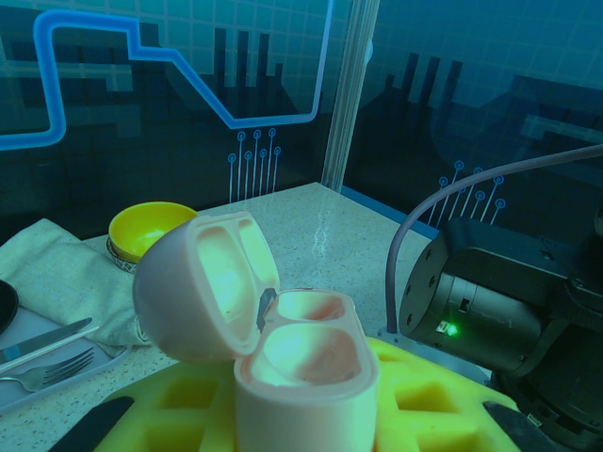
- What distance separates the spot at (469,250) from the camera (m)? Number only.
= 0.166
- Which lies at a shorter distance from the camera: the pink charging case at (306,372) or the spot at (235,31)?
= pink charging case at (306,372)
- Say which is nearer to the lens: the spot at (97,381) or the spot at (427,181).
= spot at (97,381)
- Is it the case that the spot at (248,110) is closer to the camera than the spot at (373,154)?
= yes
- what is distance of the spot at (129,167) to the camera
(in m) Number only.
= 0.542
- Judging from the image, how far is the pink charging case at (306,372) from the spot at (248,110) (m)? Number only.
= 0.637
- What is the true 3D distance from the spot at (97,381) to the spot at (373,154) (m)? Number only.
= 0.654
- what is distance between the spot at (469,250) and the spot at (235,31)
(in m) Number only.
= 0.542
